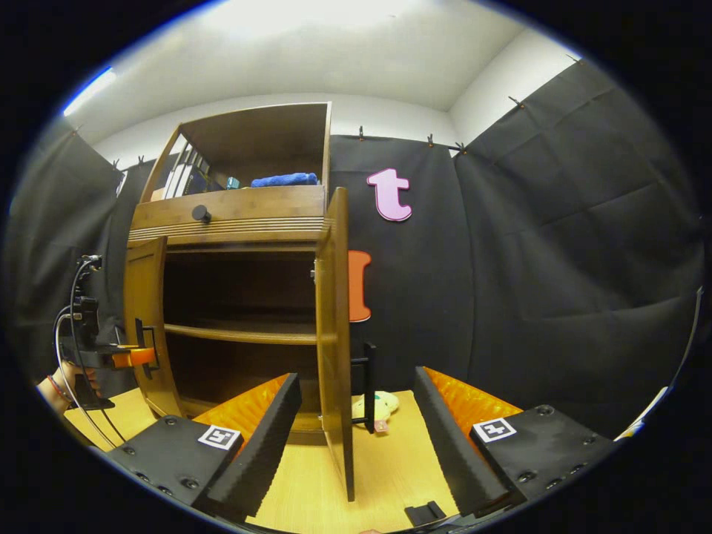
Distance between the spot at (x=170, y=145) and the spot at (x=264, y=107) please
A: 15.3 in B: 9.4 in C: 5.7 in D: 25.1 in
A

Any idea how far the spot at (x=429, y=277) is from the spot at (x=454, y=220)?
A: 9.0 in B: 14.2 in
B

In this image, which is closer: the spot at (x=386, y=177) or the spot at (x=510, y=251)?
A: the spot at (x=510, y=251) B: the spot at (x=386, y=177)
A

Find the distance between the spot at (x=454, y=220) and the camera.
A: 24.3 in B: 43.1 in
B

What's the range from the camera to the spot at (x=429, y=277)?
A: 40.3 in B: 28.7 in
A

